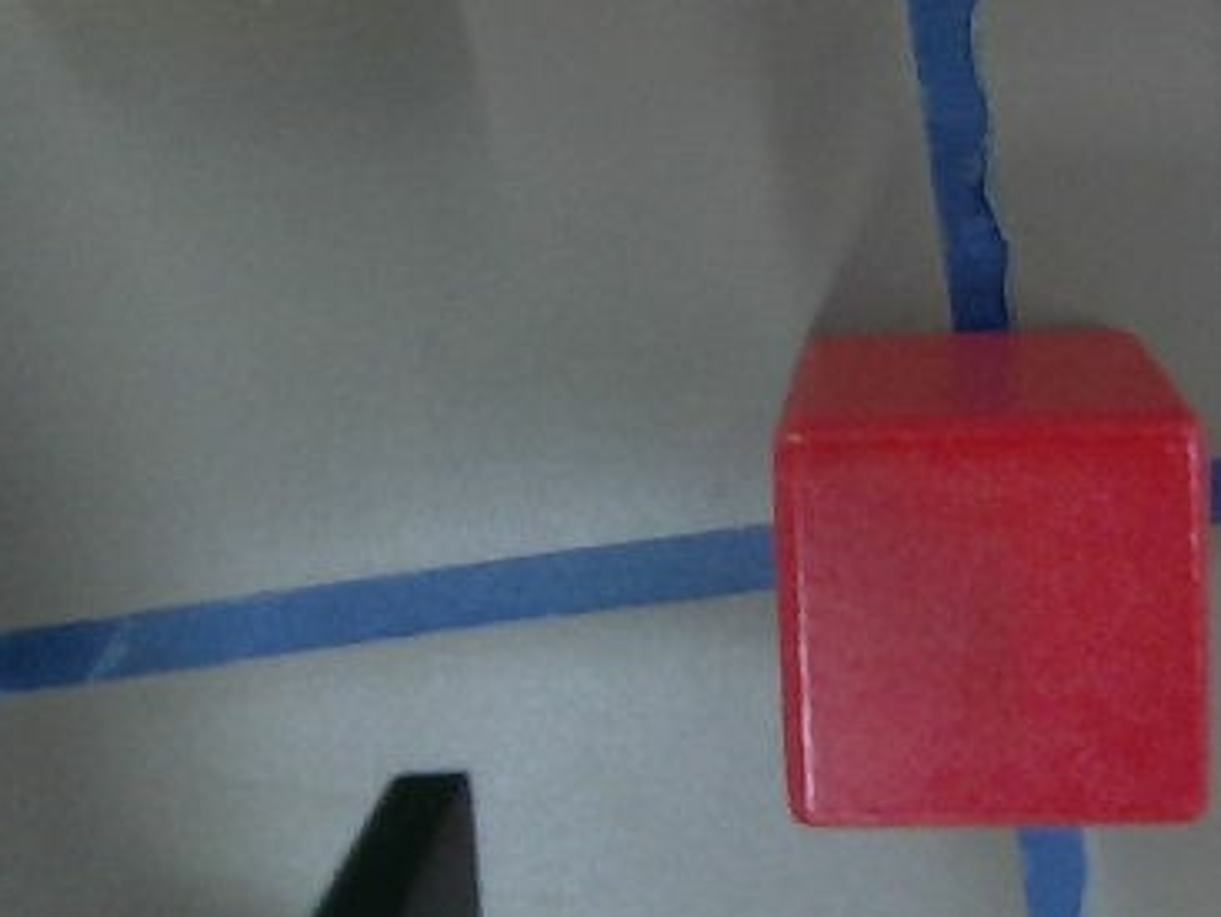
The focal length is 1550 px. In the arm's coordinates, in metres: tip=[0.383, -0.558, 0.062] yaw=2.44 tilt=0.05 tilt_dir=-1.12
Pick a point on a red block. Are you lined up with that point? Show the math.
Red block: pixel (992, 575)
Where the gripper would land: (931, 729)
Gap right in the image ≈ 0.007 m
Gap up in the image ≈ 0.018 m
Image right, in the arm's axes = (cos(yaw), sin(yaw)) = (cos(2.44), sin(2.44)) = (-0.764, 0.645)
Image up, in the arm's axes = (-sin(yaw), cos(yaw)) = (-0.645, -0.764)
Move = gap right * image right + gap up * image up = 0.007 * (-0.764, 0.645) + 0.018 * (-0.645, -0.764) = (-0.017, -0.009) m
Target = tip + move = (0.383, -0.558) + (-0.017, -0.009) = (0.366, -0.567) m
Distance to move = sqrt((-0.017)^2 + (-0.009)^2) = 0.019 m
Lined up (within 0.02 m)? 0.019 < 0.02, so yes
